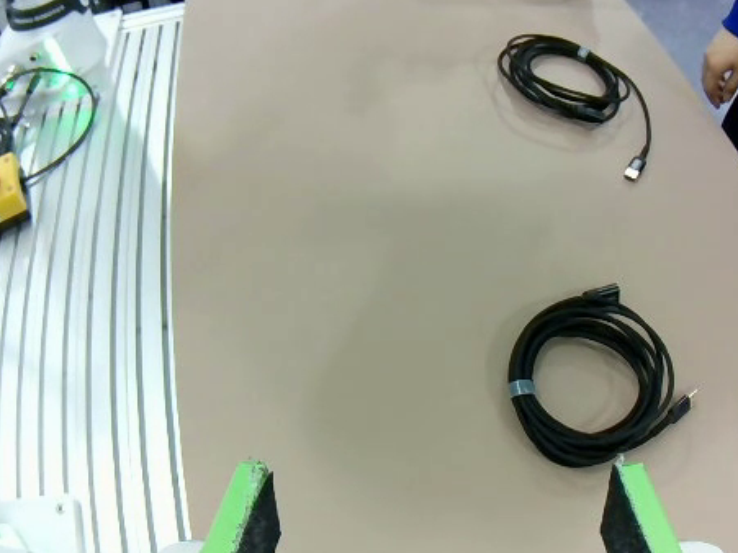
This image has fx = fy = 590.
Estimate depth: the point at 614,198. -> 51.8 centimetres.
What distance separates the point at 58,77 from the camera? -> 79.3 centimetres.
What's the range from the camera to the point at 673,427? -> 39.8 centimetres.
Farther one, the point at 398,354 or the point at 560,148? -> The point at 560,148.
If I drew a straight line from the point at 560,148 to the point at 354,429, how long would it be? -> 34.3 centimetres.
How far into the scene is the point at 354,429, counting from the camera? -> 40.1 centimetres.
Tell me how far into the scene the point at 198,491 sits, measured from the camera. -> 37.5 centimetres.
